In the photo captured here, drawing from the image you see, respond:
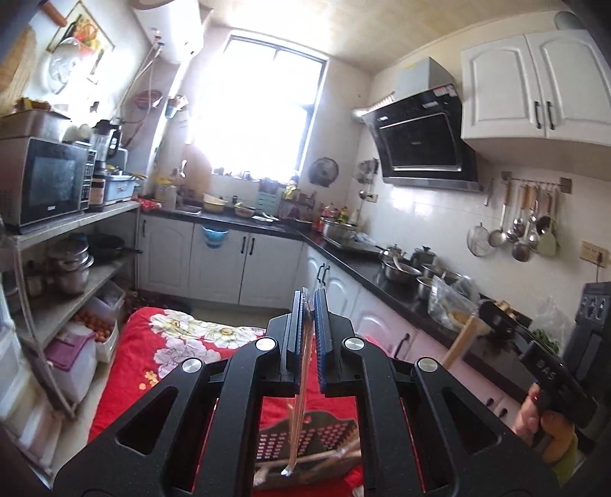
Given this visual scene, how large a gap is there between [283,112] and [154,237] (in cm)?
170.8

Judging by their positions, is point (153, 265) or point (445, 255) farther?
point (153, 265)

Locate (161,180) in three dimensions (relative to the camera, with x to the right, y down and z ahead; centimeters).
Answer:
(-126.8, -56.0, 175.8)

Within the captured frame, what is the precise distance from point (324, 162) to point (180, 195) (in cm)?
138.5

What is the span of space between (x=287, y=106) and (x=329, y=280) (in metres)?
1.836

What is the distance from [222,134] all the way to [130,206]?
122.1cm

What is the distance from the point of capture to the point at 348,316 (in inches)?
43.59

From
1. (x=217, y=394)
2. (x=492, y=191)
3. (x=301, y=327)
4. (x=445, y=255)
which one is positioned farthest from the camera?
(x=445, y=255)

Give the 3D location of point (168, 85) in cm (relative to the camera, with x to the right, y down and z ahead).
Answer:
(-113.3, -131.6, 137.5)

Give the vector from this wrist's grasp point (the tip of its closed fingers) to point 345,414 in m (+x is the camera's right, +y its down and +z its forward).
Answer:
(0.090, 0.346, 0.291)

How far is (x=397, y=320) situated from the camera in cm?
79.4

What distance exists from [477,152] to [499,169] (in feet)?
0.540

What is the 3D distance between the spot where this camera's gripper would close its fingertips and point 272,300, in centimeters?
179.6

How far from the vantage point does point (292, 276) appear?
1848 mm

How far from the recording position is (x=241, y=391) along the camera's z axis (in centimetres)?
5.7

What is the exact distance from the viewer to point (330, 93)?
215.4cm

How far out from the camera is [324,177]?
227.7 centimetres

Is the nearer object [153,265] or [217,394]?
[217,394]

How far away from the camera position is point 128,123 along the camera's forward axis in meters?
1.259

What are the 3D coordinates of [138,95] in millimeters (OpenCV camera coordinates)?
(-1277, -1139, 1186)

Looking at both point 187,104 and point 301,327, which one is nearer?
point 301,327

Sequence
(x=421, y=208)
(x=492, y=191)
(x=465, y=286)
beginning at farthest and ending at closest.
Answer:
1. (x=421, y=208)
2. (x=492, y=191)
3. (x=465, y=286)

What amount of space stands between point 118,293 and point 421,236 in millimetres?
1947

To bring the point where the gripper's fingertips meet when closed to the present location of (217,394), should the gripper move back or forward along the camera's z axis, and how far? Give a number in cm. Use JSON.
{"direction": "back", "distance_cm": 6.4}

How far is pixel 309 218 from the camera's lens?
2.219 meters

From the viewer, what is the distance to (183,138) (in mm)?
1805

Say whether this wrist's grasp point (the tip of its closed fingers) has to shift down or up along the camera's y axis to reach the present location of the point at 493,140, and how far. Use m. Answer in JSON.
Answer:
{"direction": "up", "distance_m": 0.481}
